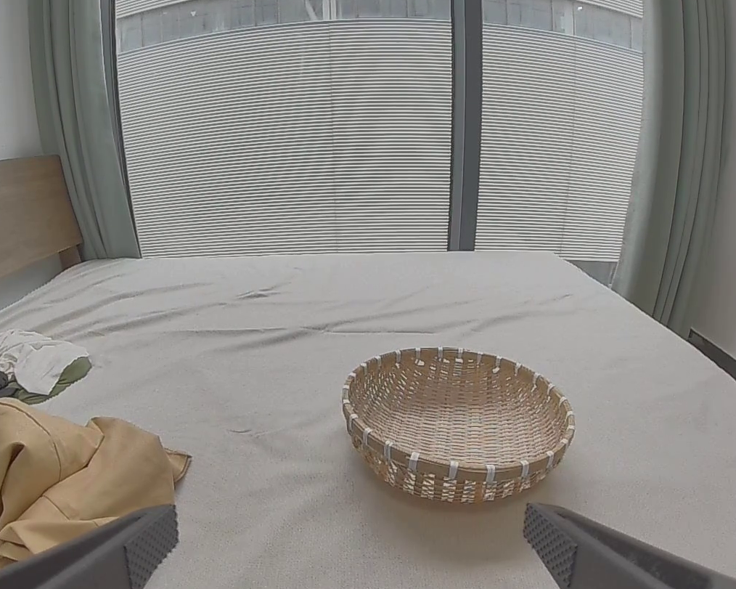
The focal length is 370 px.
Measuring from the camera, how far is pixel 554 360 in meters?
0.650

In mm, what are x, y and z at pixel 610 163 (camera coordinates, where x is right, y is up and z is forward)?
(964, 530, 1322)

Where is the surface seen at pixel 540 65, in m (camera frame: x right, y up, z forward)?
(0.641, 0.852, 1.220)

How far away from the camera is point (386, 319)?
2.717 ft

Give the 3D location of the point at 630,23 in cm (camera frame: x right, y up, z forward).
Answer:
(104.0, 107.8, 113.4)

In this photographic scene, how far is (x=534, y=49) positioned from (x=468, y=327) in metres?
1.136

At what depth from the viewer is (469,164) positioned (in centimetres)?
133.9

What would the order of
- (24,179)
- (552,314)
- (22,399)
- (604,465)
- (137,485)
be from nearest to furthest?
(137,485)
(604,465)
(22,399)
(552,314)
(24,179)

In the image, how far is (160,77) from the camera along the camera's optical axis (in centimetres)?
129.7

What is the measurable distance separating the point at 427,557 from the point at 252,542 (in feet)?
0.574

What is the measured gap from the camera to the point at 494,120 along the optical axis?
1294mm

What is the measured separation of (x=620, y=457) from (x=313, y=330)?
1.939ft

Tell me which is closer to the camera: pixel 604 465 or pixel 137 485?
pixel 137 485

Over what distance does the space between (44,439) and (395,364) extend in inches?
17.99

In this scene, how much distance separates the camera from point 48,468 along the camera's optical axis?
287mm

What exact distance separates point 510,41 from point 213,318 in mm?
1367

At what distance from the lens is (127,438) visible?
373 mm

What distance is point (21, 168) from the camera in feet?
3.392

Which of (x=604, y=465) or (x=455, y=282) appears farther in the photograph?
(x=455, y=282)

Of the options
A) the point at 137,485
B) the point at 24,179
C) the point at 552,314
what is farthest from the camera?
the point at 24,179

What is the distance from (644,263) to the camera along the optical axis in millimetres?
1322

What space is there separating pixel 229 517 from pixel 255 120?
1.405m

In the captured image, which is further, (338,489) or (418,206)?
(418,206)
